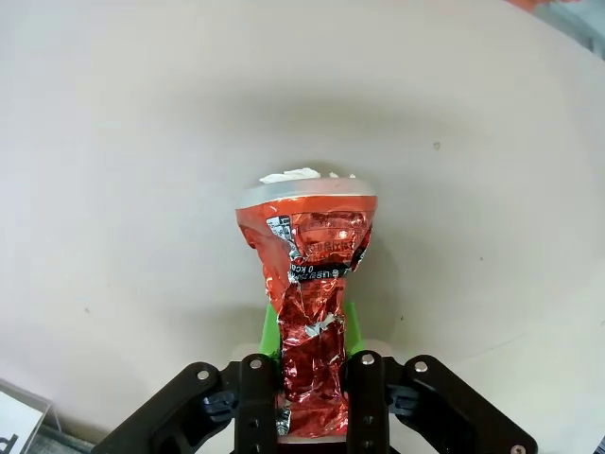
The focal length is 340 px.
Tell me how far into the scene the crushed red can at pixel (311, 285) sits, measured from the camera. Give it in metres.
The camera is 0.112 metres from the crushed red can at pixel (311, 285).
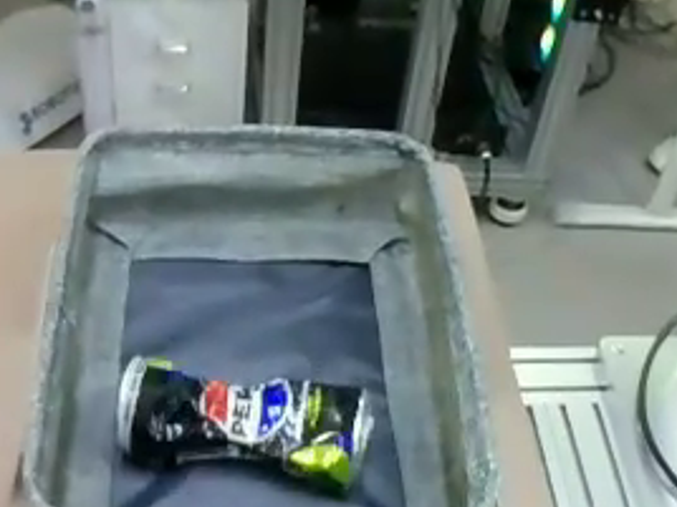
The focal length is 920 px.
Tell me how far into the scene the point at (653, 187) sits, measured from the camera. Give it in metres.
The camera is 2.139 metres from the point at (653, 187).
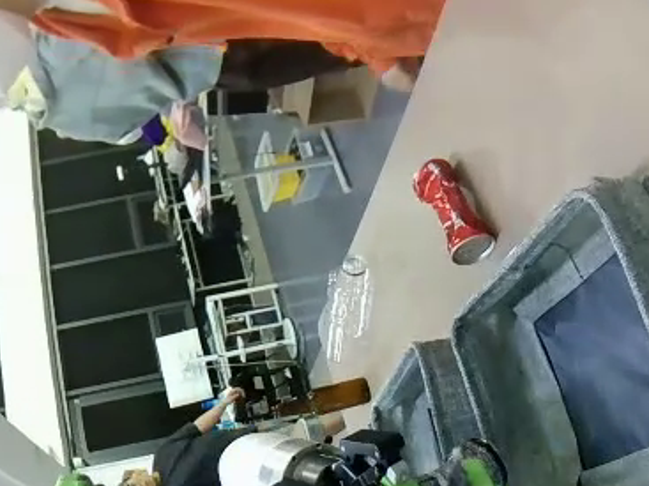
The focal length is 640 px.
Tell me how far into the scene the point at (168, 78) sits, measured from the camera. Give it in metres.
The camera is 1.578 metres from the point at (168, 78).
